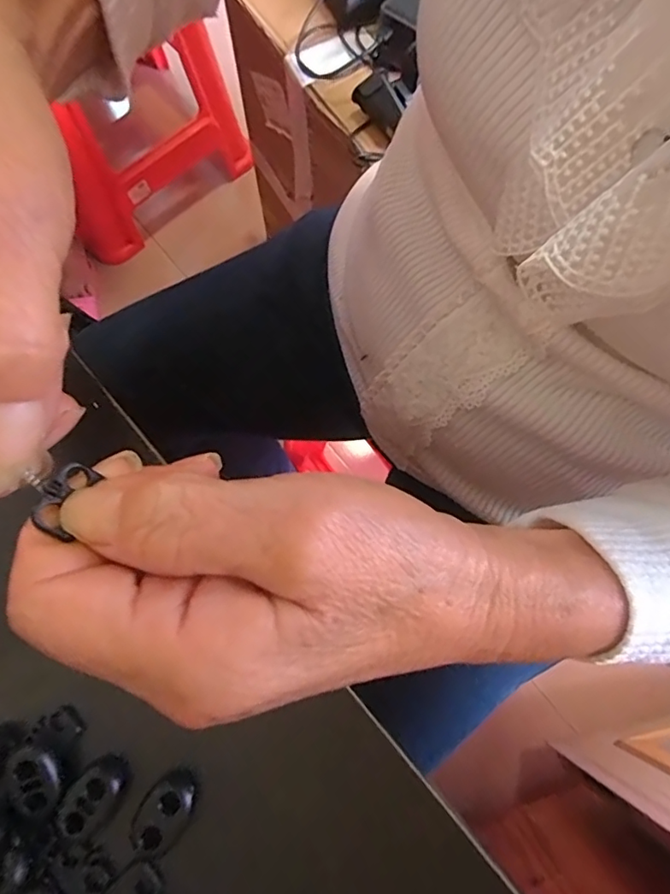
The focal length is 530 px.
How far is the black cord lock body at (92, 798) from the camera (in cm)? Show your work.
Endpoints: (124, 760), (61, 837)
Actual size ≈ 3.0 cm
Size in pixels = √((124 − 61)² + (837 − 760)²) = 99 px
Depth = focal length × actual size / size in pixels = 530 × 3.0 / 99 = 16.1 cm
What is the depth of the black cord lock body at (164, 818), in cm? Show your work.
Endpoints: (192, 773), (137, 853)
Actual size ≈ 2.9 cm
Size in pixels = √((192 − 137)² + (853 − 773)²) = 97 px
Depth = focal length × actual size / size in pixels = 530 × 2.9 / 97 = 15.8 cm
